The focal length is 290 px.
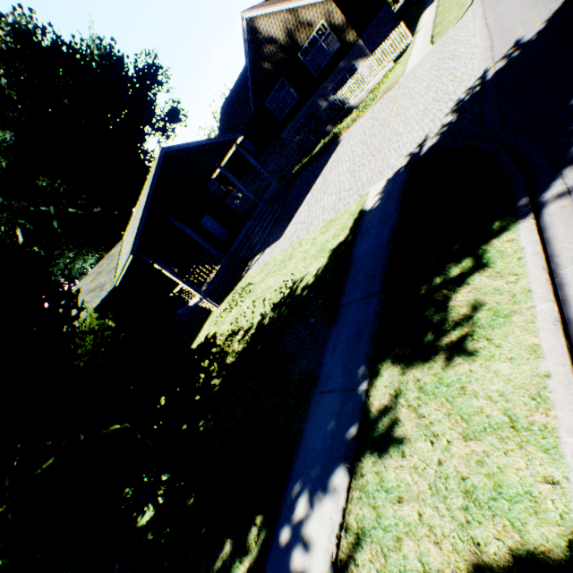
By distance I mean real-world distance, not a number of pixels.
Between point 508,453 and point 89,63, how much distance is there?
133ft

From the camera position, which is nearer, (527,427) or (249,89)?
(527,427)

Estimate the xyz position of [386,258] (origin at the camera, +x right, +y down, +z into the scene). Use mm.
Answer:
(1916, -541, 5500)

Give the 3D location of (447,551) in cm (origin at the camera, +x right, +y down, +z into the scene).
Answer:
(129, 212, 230)

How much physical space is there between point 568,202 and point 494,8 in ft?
37.5

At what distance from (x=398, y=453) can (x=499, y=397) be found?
1152 millimetres

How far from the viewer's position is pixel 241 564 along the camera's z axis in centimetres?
387

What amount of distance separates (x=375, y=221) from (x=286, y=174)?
24.4m

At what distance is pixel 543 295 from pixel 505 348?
26.6 inches

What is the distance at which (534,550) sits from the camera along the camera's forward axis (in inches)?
77.4

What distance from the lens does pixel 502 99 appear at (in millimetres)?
5949

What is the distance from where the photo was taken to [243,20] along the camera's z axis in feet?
73.2

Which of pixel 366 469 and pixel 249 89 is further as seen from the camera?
pixel 249 89

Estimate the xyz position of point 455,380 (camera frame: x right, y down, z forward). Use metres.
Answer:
(1.81, 1.01, 3.07)

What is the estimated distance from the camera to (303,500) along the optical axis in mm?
3605

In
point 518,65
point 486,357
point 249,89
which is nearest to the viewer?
point 486,357

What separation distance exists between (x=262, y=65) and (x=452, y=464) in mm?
30366

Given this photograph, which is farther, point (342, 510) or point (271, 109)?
point (271, 109)

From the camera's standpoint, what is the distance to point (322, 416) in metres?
4.23

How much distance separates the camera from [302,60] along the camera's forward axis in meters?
23.4

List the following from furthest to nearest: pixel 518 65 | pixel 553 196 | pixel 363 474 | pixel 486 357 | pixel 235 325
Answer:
pixel 235 325 > pixel 518 65 > pixel 553 196 > pixel 363 474 > pixel 486 357

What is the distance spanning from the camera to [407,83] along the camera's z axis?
12734 mm

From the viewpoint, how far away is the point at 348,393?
4125 millimetres
